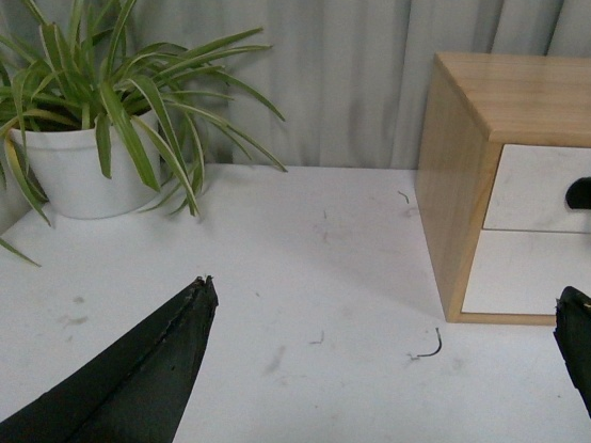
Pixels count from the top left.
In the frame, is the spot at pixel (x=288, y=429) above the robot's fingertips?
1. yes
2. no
2. no
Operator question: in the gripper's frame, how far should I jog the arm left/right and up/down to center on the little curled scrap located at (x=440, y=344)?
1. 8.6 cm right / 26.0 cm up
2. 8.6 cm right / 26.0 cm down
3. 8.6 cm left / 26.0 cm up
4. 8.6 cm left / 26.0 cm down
2. 8.6 cm right / 26.0 cm down
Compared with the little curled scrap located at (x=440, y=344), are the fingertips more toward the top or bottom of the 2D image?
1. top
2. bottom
1. top
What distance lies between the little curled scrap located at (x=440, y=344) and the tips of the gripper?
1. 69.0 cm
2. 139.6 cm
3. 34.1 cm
3. 34.1 cm
